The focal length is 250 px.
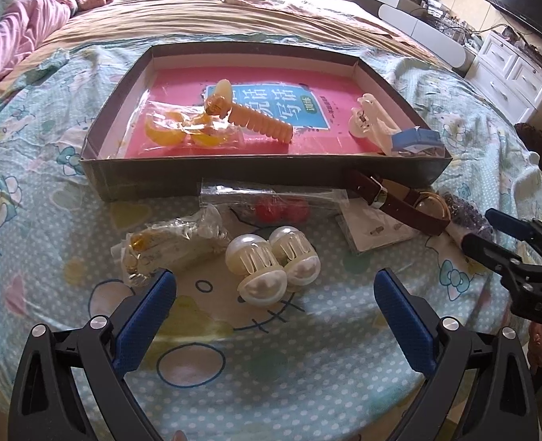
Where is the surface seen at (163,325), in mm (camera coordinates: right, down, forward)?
(-57, 57, 114)

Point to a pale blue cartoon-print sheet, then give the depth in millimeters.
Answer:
[313,369], 114 millimeters

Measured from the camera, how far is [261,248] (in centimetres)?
11.6

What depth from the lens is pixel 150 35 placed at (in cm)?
34.9

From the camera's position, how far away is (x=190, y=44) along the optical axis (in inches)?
9.53

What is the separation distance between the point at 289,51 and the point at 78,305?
0.358m

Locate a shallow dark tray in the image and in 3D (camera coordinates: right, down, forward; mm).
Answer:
[266,176], at (-3, -27, 150)

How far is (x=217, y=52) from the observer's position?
10.20 inches

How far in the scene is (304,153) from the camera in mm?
198

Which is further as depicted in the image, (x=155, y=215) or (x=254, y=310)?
(x=155, y=215)

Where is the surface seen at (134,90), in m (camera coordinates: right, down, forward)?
(-0.143, -0.131, 0.199)

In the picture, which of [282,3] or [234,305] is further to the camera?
[282,3]

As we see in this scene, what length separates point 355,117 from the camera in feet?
0.728

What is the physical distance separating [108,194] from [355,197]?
0.174 m

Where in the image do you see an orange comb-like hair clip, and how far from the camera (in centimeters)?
[257,121], 18.3 centimeters

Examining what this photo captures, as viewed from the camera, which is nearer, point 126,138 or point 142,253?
point 142,253

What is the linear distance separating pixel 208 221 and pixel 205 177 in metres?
0.033

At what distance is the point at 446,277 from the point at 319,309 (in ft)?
0.369

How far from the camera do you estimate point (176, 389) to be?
9.8 centimetres

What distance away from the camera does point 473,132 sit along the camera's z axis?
306mm

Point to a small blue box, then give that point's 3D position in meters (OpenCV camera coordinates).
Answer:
[417,140], at (0.117, -0.062, 0.163)
